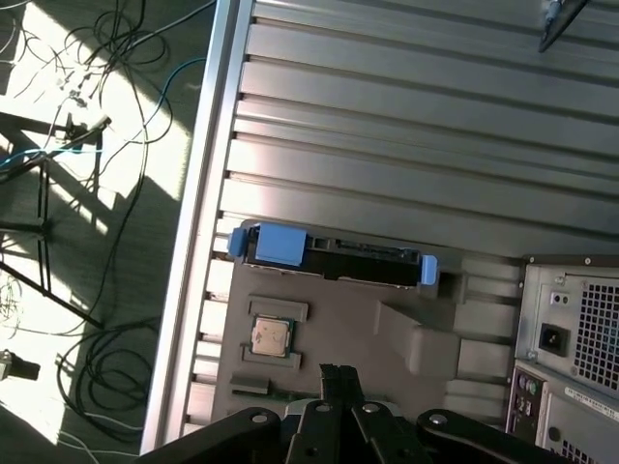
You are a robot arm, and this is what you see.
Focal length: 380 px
Tell me which of the grey fixture plate at column 338, row 301 and the raised grey block at column 421, row 338 sits nearer to the lens. Tell me briefly.

The raised grey block, I think.

Please tell me how long the blue carrier at column 281, row 245 is. Tell me briefly.

Approximately 11.6 cm.

1.9 cm of clearance, enough for the processor chip at column 272, row 336?

No.

What depth does the camera see the processor chip at column 272, row 336 at? Tell me briefly.

35.1 cm.

Work out whether the disk at column 329, row 259 or the aluminium table at column 406, row 127 is the more distant one. Tell me briefly.

The aluminium table is the more distant one.

How much jaw opening does the blue carrier at column 281, row 245 require? Tell me briefly.

roughly 2.4 cm

